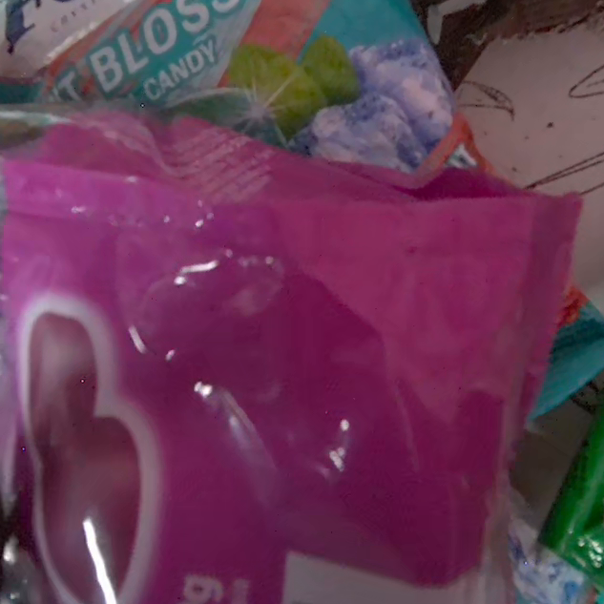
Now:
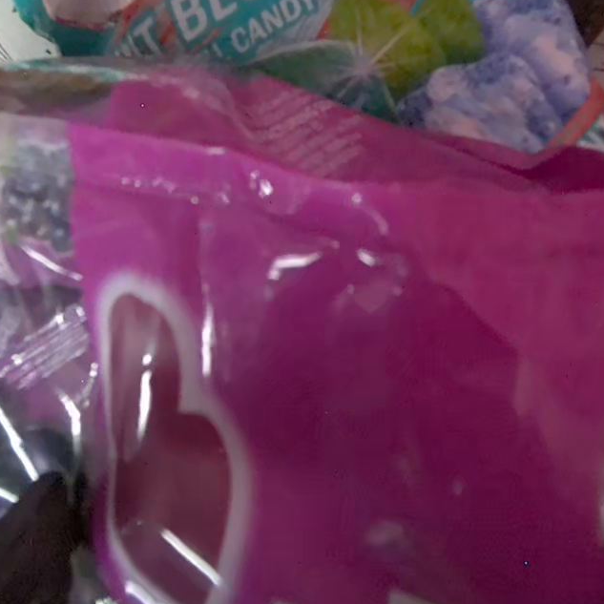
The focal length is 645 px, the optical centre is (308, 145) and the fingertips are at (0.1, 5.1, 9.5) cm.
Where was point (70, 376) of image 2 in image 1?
out of view
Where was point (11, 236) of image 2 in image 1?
out of view
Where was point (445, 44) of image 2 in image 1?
[326, 88]
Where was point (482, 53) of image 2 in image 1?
[357, 95]
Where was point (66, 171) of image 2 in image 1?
out of view
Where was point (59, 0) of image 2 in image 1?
out of view
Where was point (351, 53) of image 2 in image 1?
[247, 99]
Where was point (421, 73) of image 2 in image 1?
[306, 114]
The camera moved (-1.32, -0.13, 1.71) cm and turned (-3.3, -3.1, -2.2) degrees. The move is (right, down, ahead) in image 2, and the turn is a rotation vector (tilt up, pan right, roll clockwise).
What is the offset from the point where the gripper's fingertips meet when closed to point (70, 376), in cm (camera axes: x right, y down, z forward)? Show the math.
Same point in image 1: out of view, so can't triangulate
Depth by eye ≈ 8.4 cm
Right of the camera ≈ -3.1 cm
Down from the camera ≈ 2.8 cm
From the fingertips = (right, down, depth) - fingertips = (-3.1, 2.8, 8.4) - (0.1, 5.1, 9.5) = (-3.2, -2.3, -1.1) cm
Between the fingers? no
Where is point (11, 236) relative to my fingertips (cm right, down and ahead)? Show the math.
Same point in image 1: out of view, so can't triangulate
Depth by eye ≈ 8.8 cm
Right of the camera = (x - centre x) × depth / focal length = (11 - 308) × 8.8 / 645 = -4.1 cm
Down from the camera = (y - centre y) × depth / focal length = (236 - 145) × 8.8 / 645 = 1.2 cm
From the fingertips = (right, down, depth) - fingertips = (-4.1, 1.2, 8.8) - (0.1, 5.1, 9.5) = (-4.2, -3.9, -0.7) cm
Between the fingers? no
